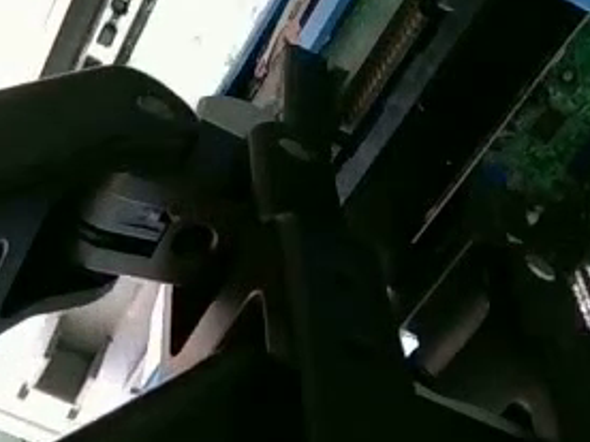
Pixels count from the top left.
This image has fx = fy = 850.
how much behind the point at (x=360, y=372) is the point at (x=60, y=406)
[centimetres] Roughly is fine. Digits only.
56
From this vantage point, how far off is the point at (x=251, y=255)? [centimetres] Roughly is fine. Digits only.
10
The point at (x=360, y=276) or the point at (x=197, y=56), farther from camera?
point at (x=197, y=56)
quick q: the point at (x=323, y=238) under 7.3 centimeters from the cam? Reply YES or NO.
NO
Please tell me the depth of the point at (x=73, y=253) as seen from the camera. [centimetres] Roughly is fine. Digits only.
11
